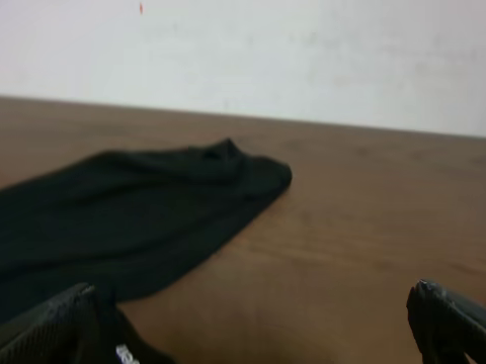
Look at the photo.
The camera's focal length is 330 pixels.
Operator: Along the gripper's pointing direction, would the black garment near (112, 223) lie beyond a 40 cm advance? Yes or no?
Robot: no
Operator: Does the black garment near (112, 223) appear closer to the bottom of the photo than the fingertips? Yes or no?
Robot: no
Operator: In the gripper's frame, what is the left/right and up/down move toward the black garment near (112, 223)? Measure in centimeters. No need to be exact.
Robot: left by 14 cm; down by 11 cm
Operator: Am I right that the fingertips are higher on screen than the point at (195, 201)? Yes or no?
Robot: no
